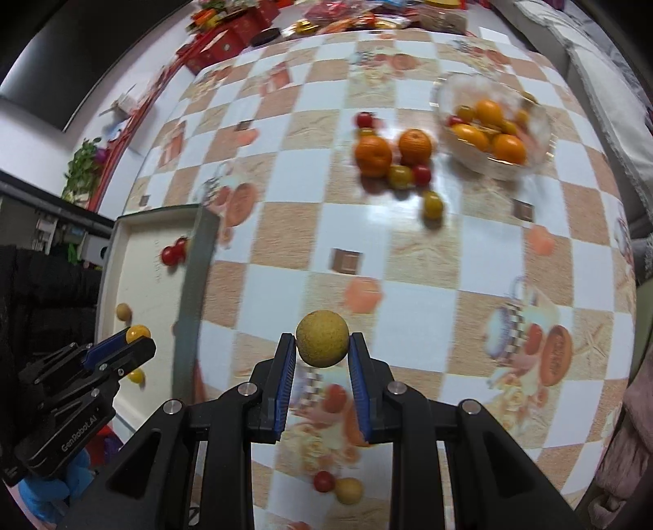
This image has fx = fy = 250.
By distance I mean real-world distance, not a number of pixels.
[request] Between the spot at (348, 272) and the spot at (325, 356), how far is it?
[reply] Close to 10.5 centimeters.
[request] I'd like to know the distance between the spot at (108, 310) and the spot at (314, 442).
[reply] Straight line: 34.8 centimeters.
[request] What is the distance between the camera and the spot at (108, 310)?
[reply] Close to 28.2 centimeters.
[request] Estimate the distance from the camera to the spot at (296, 307).
[reply] Roughly 21.2 centimeters from the viewpoint.
[request] Identify the one closer to the camera: the spot at (325, 356) or the spot at (155, 428).
[reply] The spot at (155, 428) is the nearer one.
[request] Can you tell how much farther the camera is from the spot at (348, 272) than from the spot at (129, 369)?
[reply] Close to 7.7 centimeters.
[request] So how far away from us is the spot at (314, 442) in this picture?
[reply] Its depth is about 18.4 centimeters.
